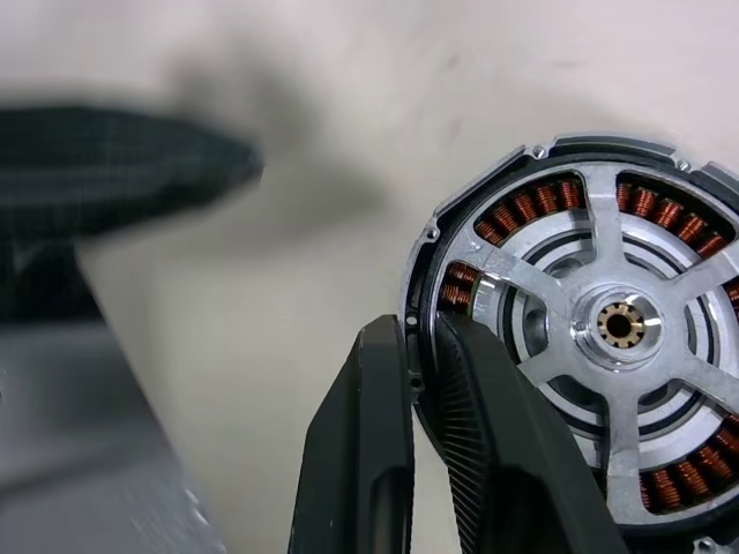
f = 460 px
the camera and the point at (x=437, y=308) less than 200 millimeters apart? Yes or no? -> Yes
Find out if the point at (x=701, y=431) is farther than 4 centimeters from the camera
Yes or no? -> Yes
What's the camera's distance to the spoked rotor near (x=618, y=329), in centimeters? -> Roughly 8.7 centimeters
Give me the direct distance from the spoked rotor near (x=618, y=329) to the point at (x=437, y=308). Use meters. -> Roughly 0.035 meters
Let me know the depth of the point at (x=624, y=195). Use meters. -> Roughly 0.095 meters
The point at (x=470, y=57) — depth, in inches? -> Roughly 5.9 inches
